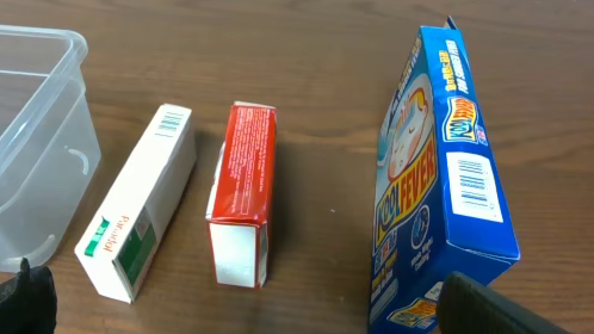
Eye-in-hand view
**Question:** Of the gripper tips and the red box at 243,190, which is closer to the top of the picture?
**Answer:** The red box at 243,190.

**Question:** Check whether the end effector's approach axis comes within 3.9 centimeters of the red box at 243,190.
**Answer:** Yes.

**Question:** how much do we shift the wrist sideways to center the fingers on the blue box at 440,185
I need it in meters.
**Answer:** Right: 0.078 meters.

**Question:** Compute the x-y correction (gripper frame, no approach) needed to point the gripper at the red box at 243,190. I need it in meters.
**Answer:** Left: 0.002 meters / down: 0.024 meters.

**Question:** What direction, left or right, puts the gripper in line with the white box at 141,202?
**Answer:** Left.

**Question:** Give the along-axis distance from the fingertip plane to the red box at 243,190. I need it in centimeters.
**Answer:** 9.9 centimeters.

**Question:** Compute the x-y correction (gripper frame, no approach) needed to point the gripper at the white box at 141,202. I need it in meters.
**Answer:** Left: 0.058 meters / down: 0.039 meters.

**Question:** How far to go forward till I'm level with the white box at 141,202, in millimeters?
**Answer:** 112 millimeters.

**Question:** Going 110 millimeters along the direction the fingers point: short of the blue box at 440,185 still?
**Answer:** No.

